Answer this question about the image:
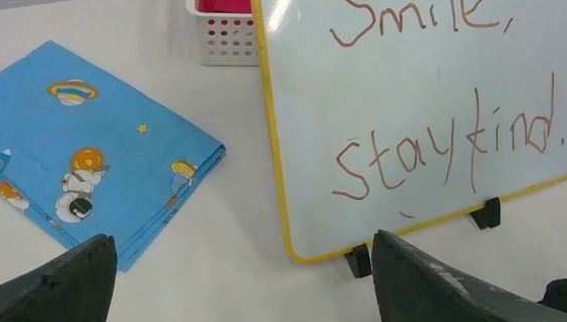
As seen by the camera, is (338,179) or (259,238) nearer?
(338,179)

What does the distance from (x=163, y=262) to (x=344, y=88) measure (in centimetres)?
22.7

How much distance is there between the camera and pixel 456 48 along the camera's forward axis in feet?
1.261

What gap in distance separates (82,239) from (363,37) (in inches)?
12.19

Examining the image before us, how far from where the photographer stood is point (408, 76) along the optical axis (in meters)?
0.374

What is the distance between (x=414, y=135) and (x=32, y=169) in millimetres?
378

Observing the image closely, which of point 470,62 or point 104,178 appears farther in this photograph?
point 104,178

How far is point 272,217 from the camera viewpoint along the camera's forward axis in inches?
17.56

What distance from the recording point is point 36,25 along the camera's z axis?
56.7cm

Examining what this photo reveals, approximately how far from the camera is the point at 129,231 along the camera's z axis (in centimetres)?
41.4

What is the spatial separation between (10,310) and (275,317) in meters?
0.333

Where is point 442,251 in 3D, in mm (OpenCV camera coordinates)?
(159, 91, 448)

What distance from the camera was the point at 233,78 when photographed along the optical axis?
1.808 feet

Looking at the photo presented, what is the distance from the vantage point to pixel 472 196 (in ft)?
1.455

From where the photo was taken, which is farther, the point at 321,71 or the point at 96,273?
the point at 321,71

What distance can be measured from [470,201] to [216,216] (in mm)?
252

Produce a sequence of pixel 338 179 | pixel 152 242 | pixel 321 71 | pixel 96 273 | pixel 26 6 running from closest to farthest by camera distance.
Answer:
1. pixel 96 273
2. pixel 321 71
3. pixel 338 179
4. pixel 152 242
5. pixel 26 6

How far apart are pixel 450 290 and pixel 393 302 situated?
0.034m

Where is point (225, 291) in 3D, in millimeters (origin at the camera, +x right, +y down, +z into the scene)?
(-54, 120, 396)

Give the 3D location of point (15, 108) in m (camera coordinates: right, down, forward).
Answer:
(-0.305, -0.060, 0.477)

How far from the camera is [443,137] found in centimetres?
40.7

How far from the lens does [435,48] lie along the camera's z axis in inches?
14.81

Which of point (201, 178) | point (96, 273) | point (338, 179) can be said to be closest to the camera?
point (96, 273)
